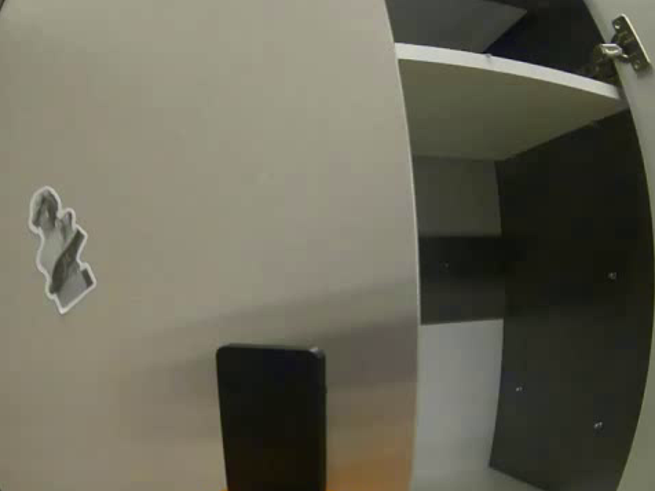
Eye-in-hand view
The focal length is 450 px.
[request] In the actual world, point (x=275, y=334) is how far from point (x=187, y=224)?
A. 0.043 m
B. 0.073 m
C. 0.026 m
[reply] B
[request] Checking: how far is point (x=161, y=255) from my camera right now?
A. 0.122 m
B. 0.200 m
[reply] B
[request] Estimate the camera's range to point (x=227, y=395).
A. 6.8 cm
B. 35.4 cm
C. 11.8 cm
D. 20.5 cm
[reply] C
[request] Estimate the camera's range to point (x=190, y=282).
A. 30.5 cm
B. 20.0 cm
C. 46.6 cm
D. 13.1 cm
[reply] B
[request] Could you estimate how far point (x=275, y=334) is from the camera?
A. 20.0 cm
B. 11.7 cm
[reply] A
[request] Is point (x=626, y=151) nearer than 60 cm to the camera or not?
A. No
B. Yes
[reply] B
